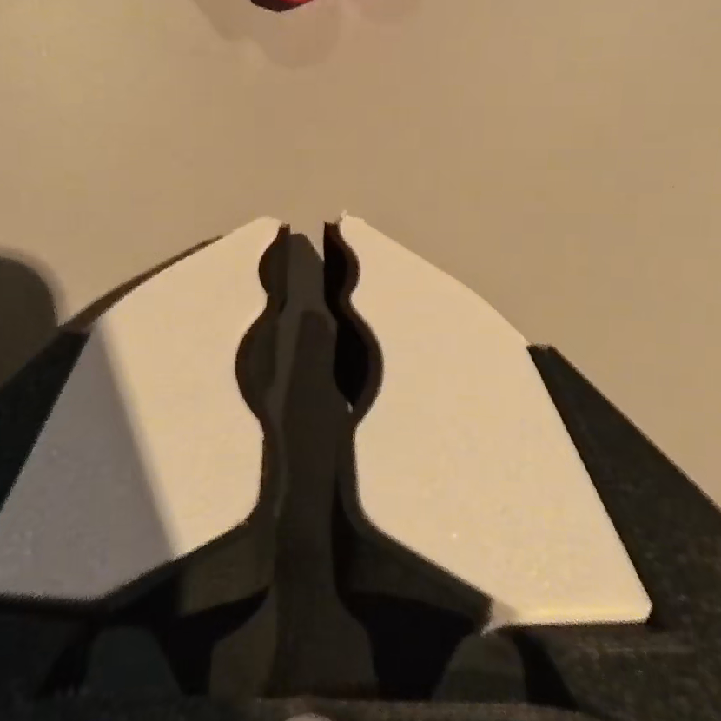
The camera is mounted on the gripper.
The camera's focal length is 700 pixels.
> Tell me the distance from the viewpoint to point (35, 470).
about 2.9 inches
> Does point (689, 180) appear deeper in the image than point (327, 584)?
yes
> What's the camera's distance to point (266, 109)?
about 6.4 inches
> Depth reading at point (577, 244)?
about 7.5 inches
